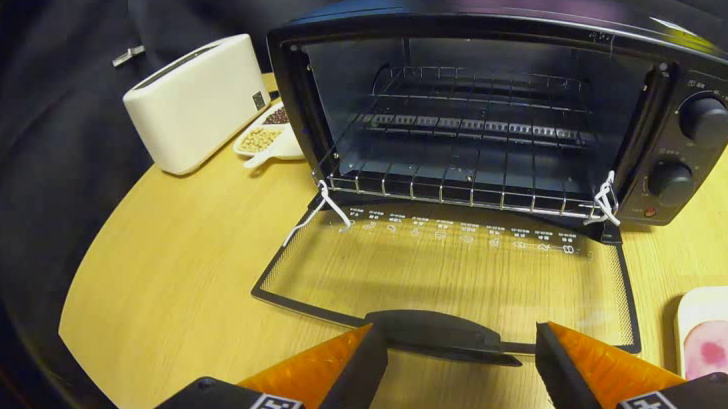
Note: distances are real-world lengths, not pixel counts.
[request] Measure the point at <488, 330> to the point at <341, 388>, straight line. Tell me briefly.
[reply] Around 13.9 cm, point to point.
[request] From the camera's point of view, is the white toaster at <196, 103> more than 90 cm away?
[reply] No.
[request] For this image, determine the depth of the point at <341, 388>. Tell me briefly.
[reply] Approximately 9.5 cm.
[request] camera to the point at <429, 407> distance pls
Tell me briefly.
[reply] 17.1 cm from the camera.
